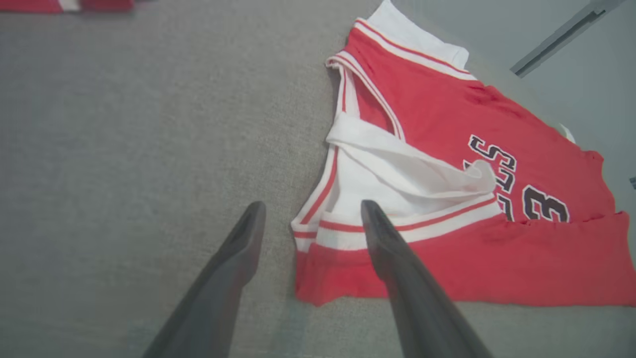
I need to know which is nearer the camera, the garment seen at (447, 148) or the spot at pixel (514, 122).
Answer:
garment seen at (447, 148)
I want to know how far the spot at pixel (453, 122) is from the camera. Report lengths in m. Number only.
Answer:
0.233
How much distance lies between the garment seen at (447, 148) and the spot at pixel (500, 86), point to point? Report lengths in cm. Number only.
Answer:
21.6
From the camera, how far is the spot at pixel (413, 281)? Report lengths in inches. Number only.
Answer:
2.7
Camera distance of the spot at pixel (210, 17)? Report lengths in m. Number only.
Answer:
0.179
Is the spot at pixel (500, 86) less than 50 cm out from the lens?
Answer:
yes
